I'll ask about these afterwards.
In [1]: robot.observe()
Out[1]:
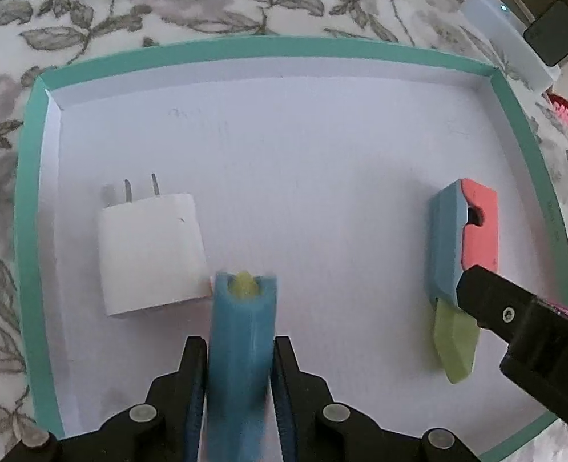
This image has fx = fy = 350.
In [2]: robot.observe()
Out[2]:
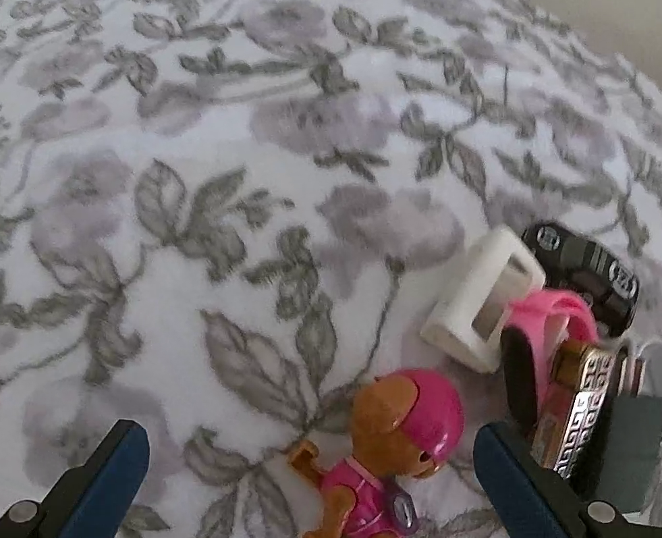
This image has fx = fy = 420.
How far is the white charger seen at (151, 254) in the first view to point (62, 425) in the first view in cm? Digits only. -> 8.3
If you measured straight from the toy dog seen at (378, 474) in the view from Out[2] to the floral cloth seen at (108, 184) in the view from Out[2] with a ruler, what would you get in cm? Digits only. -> 18.3
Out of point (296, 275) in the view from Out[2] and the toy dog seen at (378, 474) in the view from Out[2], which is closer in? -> toy dog seen at (378, 474) in the view from Out[2]
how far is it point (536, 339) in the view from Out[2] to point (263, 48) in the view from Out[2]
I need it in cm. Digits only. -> 23.2
